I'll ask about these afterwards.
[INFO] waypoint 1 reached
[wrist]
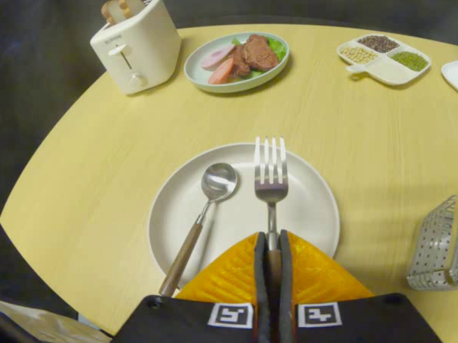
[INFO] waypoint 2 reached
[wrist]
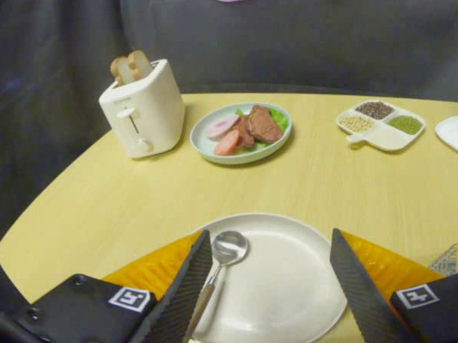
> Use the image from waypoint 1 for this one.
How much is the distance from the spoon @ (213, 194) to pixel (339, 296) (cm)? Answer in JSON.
{"result_cm": 23.2}
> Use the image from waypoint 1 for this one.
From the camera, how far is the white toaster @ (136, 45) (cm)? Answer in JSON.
{"result_cm": 39.4}
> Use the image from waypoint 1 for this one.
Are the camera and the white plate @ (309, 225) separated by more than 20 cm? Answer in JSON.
{"result": true}
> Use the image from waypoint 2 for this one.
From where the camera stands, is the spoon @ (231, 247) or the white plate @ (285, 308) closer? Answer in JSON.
{"result": "white plate"}
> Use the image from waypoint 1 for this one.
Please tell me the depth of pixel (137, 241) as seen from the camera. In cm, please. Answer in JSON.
{"result_cm": 31.6}
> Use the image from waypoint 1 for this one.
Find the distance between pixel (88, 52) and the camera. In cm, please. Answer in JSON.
{"result_cm": 75.4}
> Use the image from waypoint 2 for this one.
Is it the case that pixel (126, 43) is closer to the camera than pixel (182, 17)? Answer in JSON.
{"result": false}
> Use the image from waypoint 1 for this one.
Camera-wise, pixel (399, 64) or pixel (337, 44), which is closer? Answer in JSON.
{"result": "pixel (399, 64)"}
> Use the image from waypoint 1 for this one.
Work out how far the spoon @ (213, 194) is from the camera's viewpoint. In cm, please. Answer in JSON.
{"result_cm": 30.1}
